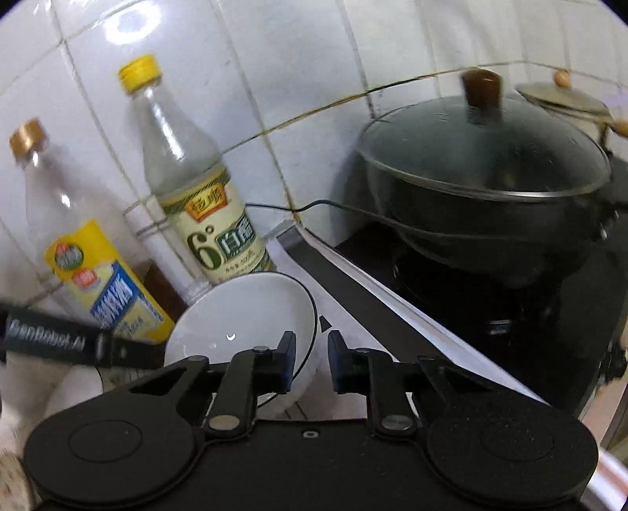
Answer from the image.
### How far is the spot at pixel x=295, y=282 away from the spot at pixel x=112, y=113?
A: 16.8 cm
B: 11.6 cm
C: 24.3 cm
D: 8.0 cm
C

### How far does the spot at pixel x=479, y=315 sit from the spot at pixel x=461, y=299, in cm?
2.3 cm

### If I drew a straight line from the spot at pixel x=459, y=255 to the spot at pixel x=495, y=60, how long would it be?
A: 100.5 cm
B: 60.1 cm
B

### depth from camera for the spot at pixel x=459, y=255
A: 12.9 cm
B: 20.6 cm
B

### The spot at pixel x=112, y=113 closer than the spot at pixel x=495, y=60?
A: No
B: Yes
B

